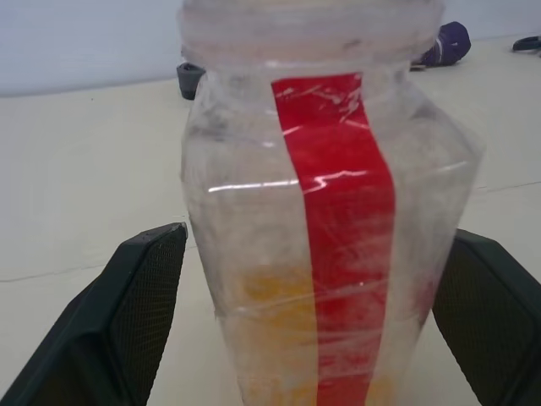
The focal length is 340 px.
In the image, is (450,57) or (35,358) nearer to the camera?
(35,358)

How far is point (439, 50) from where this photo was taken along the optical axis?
17.15 inches

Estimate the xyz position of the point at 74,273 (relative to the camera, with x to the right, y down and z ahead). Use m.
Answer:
(-0.122, 0.041, 0.205)

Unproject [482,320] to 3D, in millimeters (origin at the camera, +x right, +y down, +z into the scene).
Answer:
(44, 24, 70)

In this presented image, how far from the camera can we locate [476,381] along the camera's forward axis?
72mm

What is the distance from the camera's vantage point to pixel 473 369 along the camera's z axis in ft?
0.240

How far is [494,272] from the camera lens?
0.068m

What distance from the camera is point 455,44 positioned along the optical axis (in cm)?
44.3

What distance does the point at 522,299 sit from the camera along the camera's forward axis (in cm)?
6.1

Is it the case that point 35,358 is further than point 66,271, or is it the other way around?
point 66,271

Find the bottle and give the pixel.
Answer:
(325,219)

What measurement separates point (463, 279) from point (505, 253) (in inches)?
0.41

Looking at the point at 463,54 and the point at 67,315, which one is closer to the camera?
the point at 67,315

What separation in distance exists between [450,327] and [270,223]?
50mm

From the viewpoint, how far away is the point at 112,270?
6.7cm

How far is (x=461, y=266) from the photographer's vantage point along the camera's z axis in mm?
77

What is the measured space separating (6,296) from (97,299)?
0.614ft
